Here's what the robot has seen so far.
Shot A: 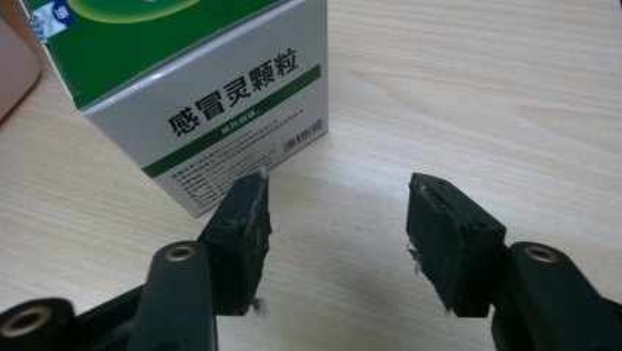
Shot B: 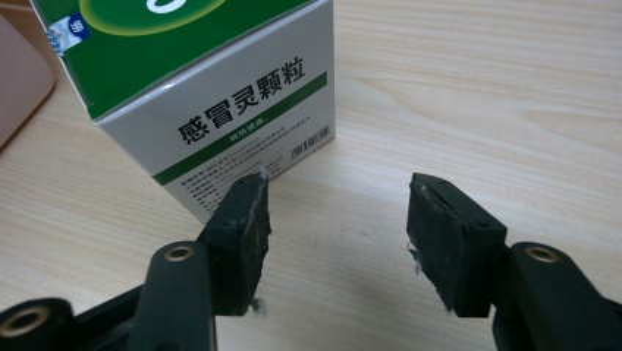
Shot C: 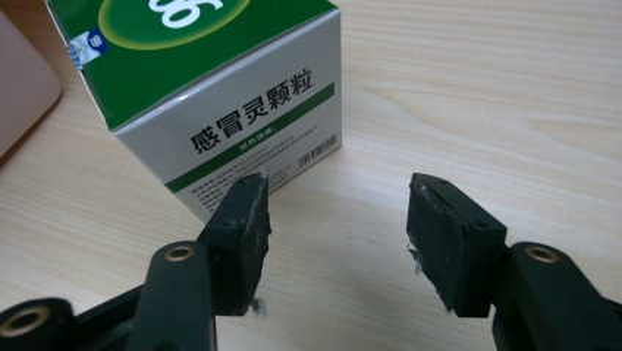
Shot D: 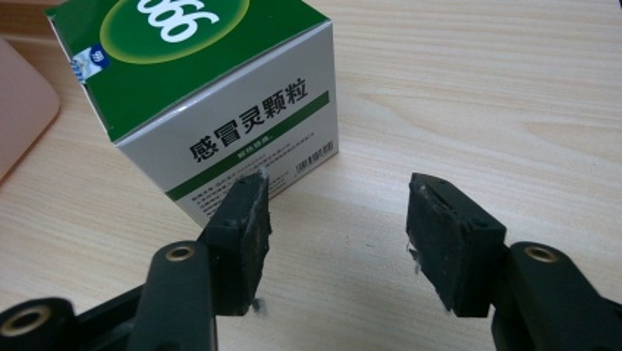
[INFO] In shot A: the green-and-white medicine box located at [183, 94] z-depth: 89 mm
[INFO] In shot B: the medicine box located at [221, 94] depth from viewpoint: 95 mm
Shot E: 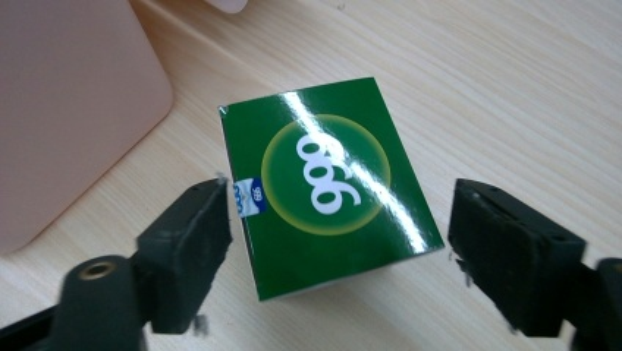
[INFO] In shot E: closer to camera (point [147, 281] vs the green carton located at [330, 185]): point [147, 281]
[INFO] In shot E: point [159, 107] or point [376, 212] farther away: point [159, 107]
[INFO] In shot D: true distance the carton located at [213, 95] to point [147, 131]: 21 mm
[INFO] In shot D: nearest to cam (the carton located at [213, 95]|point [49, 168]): the carton located at [213, 95]
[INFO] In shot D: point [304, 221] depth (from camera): 150 mm
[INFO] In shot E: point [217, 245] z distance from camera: 86 mm
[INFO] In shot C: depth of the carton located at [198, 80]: 87 mm
